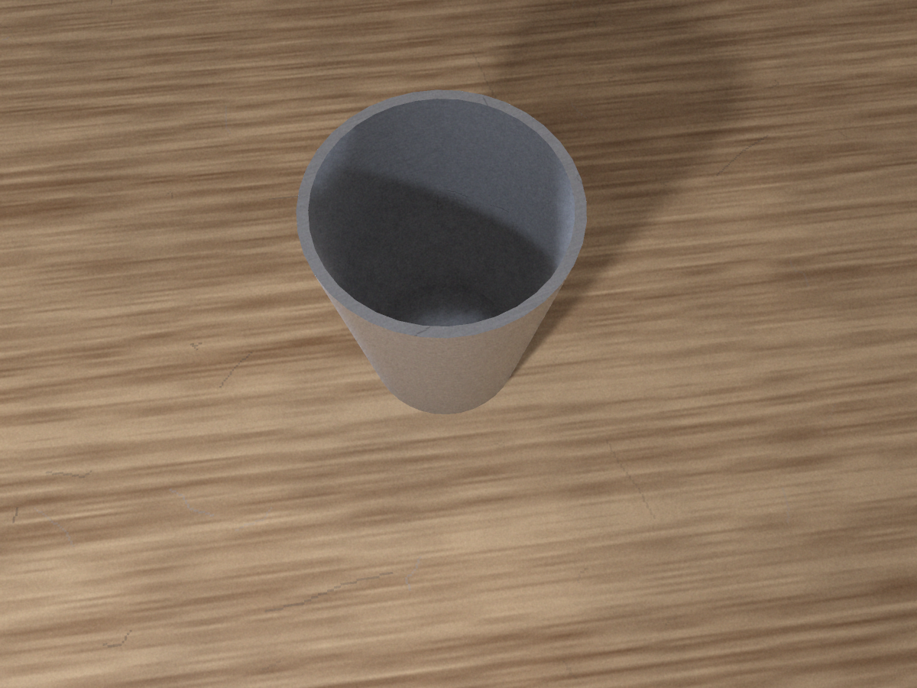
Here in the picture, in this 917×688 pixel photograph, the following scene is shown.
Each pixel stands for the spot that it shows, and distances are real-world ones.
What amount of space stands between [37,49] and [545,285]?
265 millimetres

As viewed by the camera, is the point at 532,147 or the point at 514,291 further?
the point at 514,291

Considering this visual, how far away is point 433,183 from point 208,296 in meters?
0.100

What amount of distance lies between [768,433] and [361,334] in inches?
5.82

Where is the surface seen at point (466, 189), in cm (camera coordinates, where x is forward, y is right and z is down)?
(24.8, 0.2, -4.7)

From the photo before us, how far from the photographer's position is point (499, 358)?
224 millimetres

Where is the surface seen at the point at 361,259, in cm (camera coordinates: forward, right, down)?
(25.2, -3.0, -2.6)

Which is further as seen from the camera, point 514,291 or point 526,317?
point 514,291

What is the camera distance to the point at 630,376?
0.283 m

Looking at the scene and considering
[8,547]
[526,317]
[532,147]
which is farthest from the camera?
[8,547]

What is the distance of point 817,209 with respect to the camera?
310mm

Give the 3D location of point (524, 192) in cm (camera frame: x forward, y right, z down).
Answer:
(23.4, 1.9, -4.3)

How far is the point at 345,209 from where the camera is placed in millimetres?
231

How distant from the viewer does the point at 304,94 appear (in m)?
0.330

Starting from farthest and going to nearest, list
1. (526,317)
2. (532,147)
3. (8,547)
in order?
(8,547) → (532,147) → (526,317)

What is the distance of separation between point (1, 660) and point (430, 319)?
0.169 metres

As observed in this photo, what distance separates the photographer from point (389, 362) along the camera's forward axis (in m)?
0.225

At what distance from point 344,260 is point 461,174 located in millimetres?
43

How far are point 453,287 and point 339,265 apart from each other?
0.067m

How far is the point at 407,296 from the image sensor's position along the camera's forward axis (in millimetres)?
290

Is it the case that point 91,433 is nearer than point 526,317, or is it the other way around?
point 526,317

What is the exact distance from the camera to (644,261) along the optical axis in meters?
0.301

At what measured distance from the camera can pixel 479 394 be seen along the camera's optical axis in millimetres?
258
